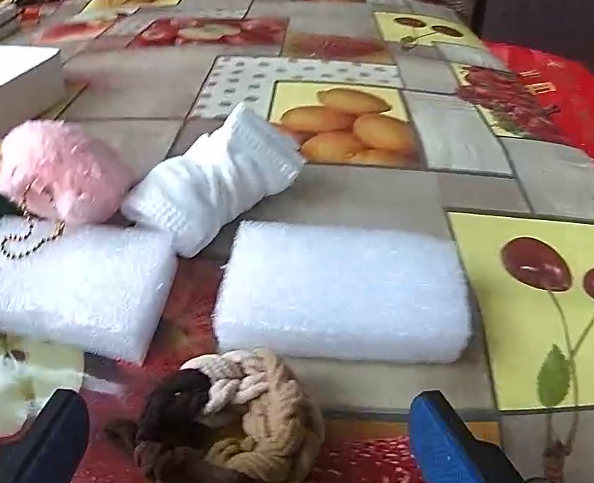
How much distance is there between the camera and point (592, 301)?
188mm

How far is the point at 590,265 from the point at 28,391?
0.870ft

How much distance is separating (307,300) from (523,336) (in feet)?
0.307

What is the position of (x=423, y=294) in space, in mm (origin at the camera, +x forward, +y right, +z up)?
(161, 46, -19)

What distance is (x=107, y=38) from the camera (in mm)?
457

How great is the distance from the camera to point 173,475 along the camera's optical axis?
11.5 cm

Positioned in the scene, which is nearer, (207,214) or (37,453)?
(37,453)

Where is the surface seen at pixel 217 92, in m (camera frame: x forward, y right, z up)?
(0.339, -0.059, 0.115)

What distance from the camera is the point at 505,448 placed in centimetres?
13.6

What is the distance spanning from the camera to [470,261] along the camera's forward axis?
0.208m

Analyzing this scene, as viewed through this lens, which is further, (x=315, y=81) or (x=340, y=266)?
(x=315, y=81)

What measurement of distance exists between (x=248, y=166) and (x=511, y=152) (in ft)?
0.597

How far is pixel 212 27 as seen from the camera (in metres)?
0.476

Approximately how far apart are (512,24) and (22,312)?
829 millimetres

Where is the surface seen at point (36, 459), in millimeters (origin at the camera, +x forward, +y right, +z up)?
(75, -52, -44)

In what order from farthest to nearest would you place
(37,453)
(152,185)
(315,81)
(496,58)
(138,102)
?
(496,58)
(315,81)
(138,102)
(152,185)
(37,453)

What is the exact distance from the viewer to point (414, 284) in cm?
16.4

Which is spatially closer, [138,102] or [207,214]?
[207,214]

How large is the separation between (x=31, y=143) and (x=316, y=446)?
0.161m

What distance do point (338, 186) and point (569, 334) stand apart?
14.1 cm

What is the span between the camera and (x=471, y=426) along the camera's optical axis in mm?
144

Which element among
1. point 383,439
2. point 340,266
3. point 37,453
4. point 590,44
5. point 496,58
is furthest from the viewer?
point 590,44

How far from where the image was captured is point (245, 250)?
0.587 ft
